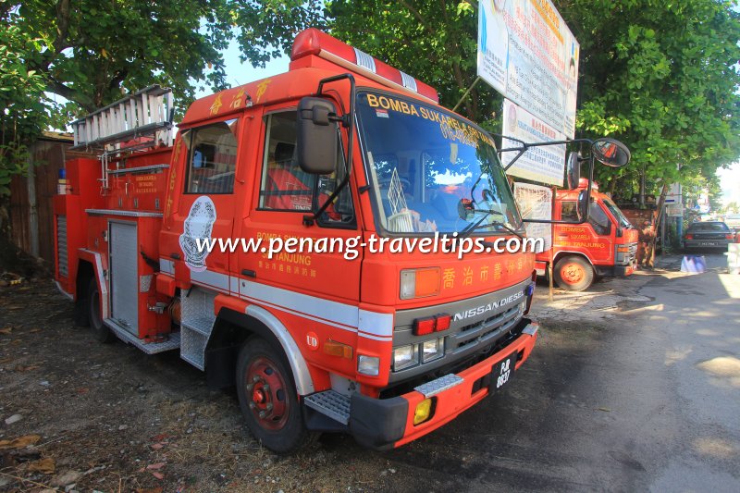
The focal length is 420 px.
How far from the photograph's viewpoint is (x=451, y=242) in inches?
101

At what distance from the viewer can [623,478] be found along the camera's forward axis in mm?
2777

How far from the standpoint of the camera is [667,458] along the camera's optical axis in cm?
300

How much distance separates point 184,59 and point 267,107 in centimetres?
798

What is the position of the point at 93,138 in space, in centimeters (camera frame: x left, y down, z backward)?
(346, -135, -530)

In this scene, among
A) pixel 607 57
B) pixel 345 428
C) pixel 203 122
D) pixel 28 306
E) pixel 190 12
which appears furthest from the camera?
pixel 607 57

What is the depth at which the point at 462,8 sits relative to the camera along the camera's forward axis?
7312mm

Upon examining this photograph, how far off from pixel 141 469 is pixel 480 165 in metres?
3.15

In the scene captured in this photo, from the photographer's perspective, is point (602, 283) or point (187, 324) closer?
point (187, 324)

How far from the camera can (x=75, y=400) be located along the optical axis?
3666 millimetres

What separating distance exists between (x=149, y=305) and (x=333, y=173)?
2618mm

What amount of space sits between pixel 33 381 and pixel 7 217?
22.7 feet

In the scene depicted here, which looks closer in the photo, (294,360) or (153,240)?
(294,360)

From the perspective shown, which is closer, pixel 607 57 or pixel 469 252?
pixel 469 252

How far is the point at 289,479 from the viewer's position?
8.70 feet

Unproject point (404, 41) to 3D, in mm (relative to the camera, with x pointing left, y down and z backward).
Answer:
(-801, -4743, -9781)

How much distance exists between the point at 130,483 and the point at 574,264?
9.29m

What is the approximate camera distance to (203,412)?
3.47 metres

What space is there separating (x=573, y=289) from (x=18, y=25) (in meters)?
12.1

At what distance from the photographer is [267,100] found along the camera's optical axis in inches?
111

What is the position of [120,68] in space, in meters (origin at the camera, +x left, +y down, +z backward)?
(5.33, -3.79, -9.05)

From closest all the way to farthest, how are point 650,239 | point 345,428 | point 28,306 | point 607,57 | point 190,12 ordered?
point 345,428, point 28,306, point 190,12, point 607,57, point 650,239

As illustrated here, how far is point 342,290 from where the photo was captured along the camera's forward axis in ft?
7.67
